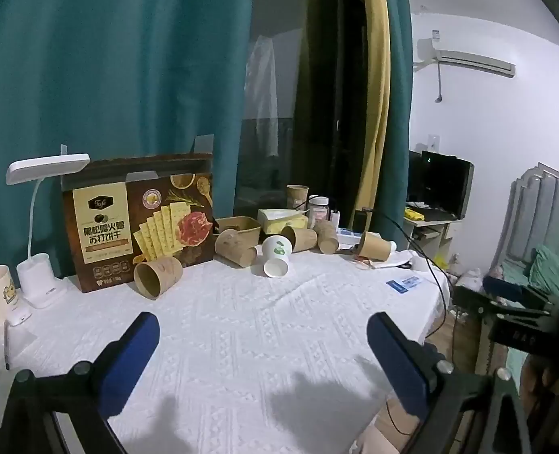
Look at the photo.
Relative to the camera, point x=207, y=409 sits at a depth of 9 inches.
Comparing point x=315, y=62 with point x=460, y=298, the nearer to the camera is point x=460, y=298.
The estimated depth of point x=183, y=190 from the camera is 19 inches.
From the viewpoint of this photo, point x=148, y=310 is 15 inches away.
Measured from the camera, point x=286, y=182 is 58 inches away.
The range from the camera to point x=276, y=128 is 57 inches.
